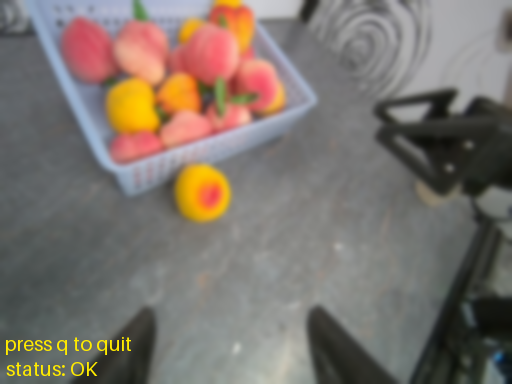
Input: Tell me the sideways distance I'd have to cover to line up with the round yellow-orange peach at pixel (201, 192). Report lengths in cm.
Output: 3.3 centimetres left
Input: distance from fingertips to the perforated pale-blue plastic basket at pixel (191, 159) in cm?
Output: 21.6 centimetres
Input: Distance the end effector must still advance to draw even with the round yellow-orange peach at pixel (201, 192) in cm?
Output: 16.1 centimetres
